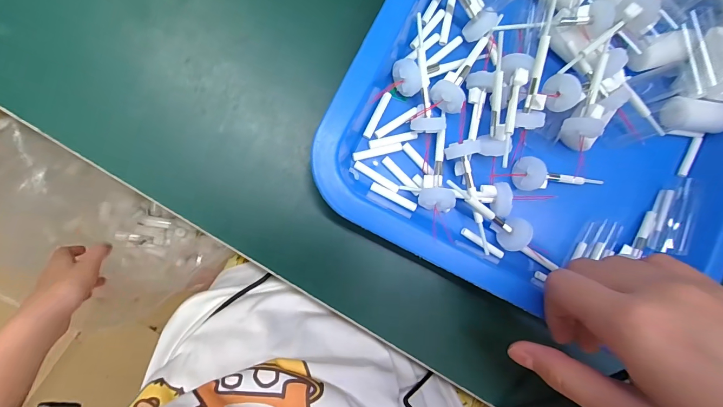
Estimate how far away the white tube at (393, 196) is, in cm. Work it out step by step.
Endpoints: (370, 185), (416, 208)
True span: about 3.1 cm
Span in pixels = sqrt((416 - 370)^2 + (208 - 185)^2) = 51 px
Focal length: about 360 px
Depth = focal length * true span / span in pixels = 360 * 3.1 / 51 = 21.9 cm
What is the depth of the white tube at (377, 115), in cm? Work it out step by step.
Endpoints: (389, 92), (366, 138)
True span: about 3.1 cm
Span in pixels = sqrt((389 - 366)^2 + (138 - 92)^2) = 51 px
Depth = focal length * true span / span in pixels = 360 * 3.1 / 51 = 21.9 cm
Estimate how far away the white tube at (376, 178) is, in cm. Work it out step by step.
Endpoints: (354, 163), (398, 191)
True span: about 3.1 cm
Span in pixels = sqrt((398 - 354)^2 + (191 - 163)^2) = 52 px
Depth = focal length * true span / span in pixels = 360 * 3.1 / 52 = 21.5 cm
